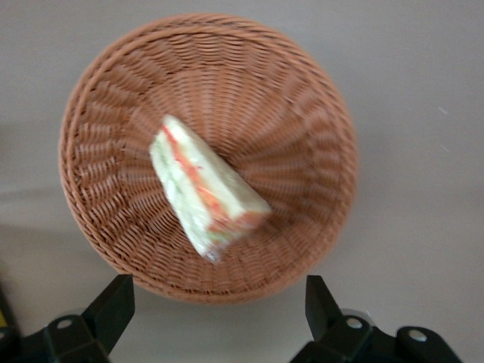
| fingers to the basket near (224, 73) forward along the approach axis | 163 mm |
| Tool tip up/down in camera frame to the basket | up |
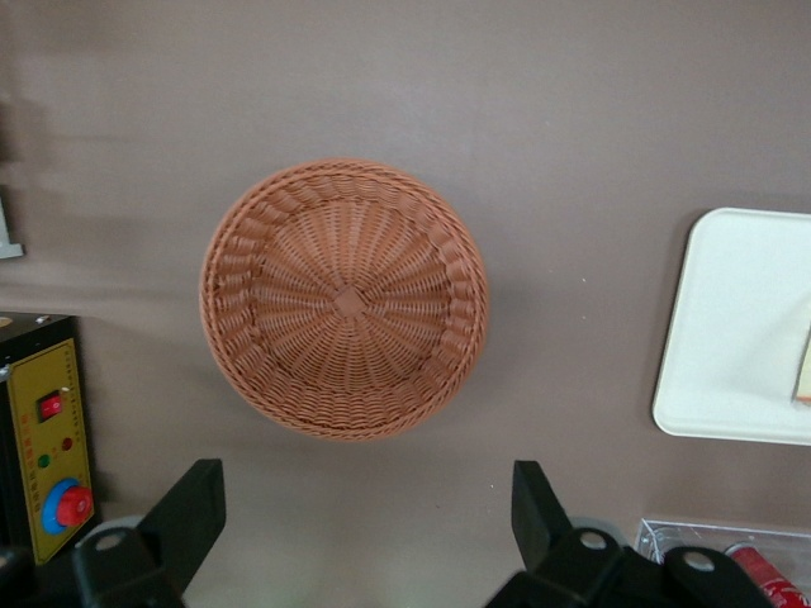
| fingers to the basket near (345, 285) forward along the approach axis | 381 mm |
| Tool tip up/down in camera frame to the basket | up |
